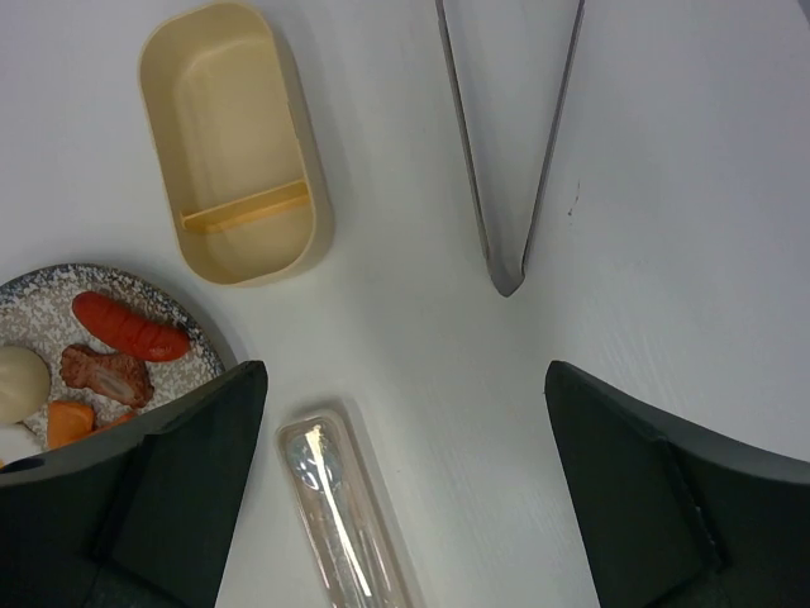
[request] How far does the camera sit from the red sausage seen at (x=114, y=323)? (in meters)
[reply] 0.352 m
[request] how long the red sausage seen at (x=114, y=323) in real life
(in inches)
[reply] 3.6 in
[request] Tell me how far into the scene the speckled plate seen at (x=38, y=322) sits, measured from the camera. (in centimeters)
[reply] 39.1 cm
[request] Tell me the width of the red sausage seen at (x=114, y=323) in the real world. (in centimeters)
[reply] 2.8 cm
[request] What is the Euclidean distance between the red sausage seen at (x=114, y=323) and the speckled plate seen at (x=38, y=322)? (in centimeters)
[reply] 9.3 cm
